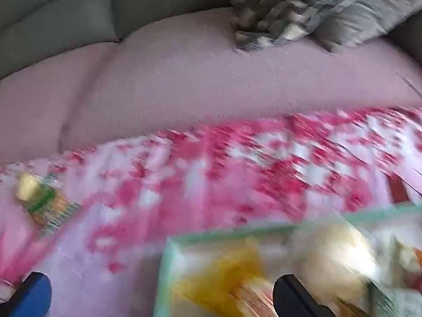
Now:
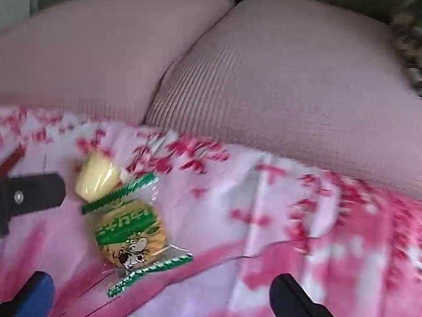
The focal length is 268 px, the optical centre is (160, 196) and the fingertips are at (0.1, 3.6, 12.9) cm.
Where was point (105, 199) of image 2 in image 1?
[33, 195]
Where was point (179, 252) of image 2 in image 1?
[73, 205]
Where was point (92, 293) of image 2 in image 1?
[33, 244]
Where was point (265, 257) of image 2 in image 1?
[118, 190]
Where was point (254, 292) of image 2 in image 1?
[115, 209]
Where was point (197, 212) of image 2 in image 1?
[81, 183]
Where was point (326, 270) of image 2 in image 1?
[159, 184]
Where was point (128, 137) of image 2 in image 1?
[44, 162]
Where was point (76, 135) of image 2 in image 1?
[15, 173]
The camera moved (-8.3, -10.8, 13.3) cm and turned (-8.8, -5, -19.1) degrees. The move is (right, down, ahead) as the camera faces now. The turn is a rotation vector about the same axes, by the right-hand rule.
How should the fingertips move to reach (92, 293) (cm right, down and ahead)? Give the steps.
Same point in image 1: (33, 244)
Lens distortion: large, but it mostly cancels out here
Without the rotation = (33, 244) rotated by (8.8, 5, 19.1) degrees = (59, 164)
Shift in y = 164 - 293 = -129 px
Pixels from centre = 164 - 196 = -32 px
Depth = (focal length * move down - pixels from centre * move ahead) / shift = (268 * (-10.8) - (-32) * 13.3) / (-129) = (-2894.4 - (-425.6)) / (-129) = -2468.8 / (-129) = 19.1 cm
Right of the camera: about -5.1 cm
Down from the camera: about 7.4 cm
From the fingertips = (right, down, depth) - fingertips = (-5.1, 7.4, 19.1) - (0.1, 3.6, 12.9) = (-5.2, 3.8, 6.2) cm
Is that point where the fingertips would close? no
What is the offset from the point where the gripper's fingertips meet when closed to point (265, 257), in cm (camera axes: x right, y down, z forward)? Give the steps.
Same point in image 1: (118, 190)
Lens distortion: large, but it mostly cancels out here
Without the rotation = (118, 190) rotated by (8.8, 5, 19.1) degrees = (152, 140)
Shift in y = 140 - 257 = -117 px
Pixels from centre = 140 - 196 = -56 px
Depth = (focal length * move down - pixels from centre * move ahead) / shift = (268 * (-10.8) - (-56) * 13.3) / (-117) = (-2894.4 - (-744.8)) / (-117) = -2149.6 / (-117) = 18.4 cm
Right of the camera: about 7.7 cm
Down from the camera: about 4.5 cm
From the fingertips = (right, down, depth) - fingertips = (7.7, 4.5, 18.4) - (0.1, 3.6, 12.9) = (7.6, 0.9, 5.5) cm
Is that point where the fingertips would close? no
